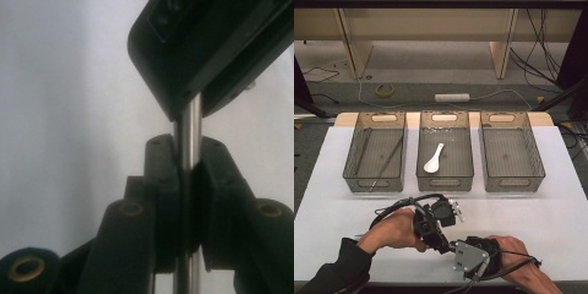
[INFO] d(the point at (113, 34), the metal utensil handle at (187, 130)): 10 cm.
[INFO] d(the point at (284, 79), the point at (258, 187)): 9 cm.
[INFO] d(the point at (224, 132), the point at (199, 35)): 12 cm.
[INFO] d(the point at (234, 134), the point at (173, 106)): 12 cm.
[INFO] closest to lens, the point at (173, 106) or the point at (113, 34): The point at (173, 106).
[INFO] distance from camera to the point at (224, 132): 18 cm.
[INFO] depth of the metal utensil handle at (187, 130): 8 cm.
